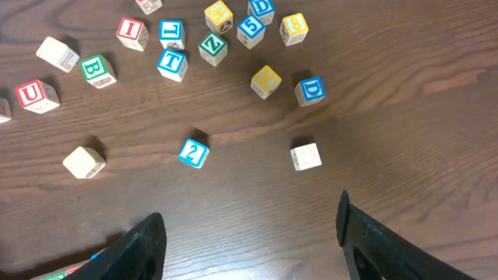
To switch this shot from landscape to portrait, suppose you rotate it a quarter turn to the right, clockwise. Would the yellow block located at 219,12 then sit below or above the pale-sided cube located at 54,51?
Below

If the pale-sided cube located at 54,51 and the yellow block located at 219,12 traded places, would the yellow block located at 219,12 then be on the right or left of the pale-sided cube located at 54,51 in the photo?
Left

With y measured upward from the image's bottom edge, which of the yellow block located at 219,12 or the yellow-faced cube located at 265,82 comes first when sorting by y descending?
The yellow block

